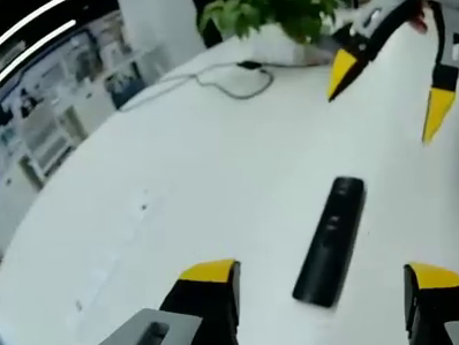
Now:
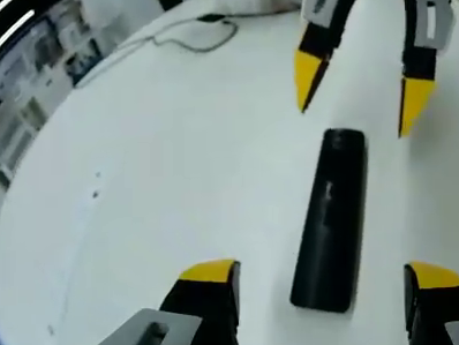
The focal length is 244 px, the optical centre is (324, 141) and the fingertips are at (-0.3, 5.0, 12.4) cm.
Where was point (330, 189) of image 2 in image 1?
[333, 221]
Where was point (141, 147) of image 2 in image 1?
[185, 174]
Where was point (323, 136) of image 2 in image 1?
[334, 181]
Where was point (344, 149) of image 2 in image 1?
[347, 191]
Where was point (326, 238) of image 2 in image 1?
[325, 252]
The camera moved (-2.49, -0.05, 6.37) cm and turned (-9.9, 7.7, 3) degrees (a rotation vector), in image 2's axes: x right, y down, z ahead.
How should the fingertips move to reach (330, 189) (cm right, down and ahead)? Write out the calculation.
In image 1: (333, 221)
Lens distortion: small
With the camera's turn undone = (333, 221) rotated by (9.9, -7.7, -3) degrees = (303, 177)
Parallax in x = 303 − 330 = -27 px
Pixels from centre = 303 − 324 = -21 px
Depth = (focal length × move right − pixels from centre × move ahead) / parallax = (244 × (-2.49) − (-21) × 6.37) / (-27) = (-607.56 − (-133.77)) / (-27) = -473.79 / (-27) = 17.5 cm
Right of the camera = (x − centre x) × depth / focal length = (330 − 324) × 17.5 / 244 = 0.4 cm
Down from the camera = (y − centre y) × depth / focal length = (189 − 141) × 17.5 / 244 = 3.4 cm
Offset = (right, down, depth) − fingertips = (0.4, 3.4, 17.5) − (-0.3, 5.0, 12.4) = (0.7, -1.6, 5.1) cm
Between the fingers? no
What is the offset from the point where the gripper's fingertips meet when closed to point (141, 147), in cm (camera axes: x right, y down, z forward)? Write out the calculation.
In image 1: (185, 174)
Lens distortion: too large to triangulate
Estimated depth ≈ 24.3 cm
Right of the camera ≈ -22.9 cm
Down from the camera ≈ 0.7 cm
Offset = (right, down, depth) − fingertips = (-22.9, 0.7, 24.3) − (-0.3, 5.0, 12.4) = (-22.6, -4.3, 11.9) cm
Between the fingers? no
